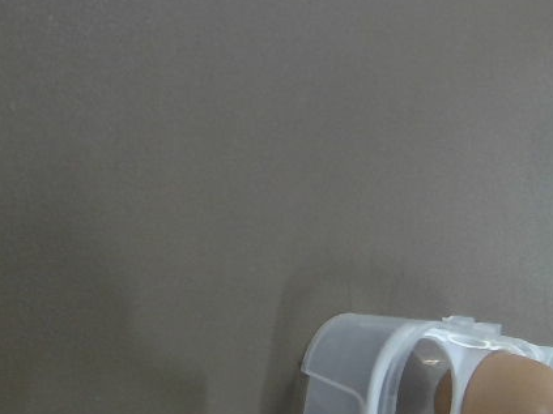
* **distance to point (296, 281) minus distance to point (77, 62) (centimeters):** 5.0
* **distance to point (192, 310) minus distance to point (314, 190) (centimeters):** -3.4
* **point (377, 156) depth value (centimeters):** 23.2
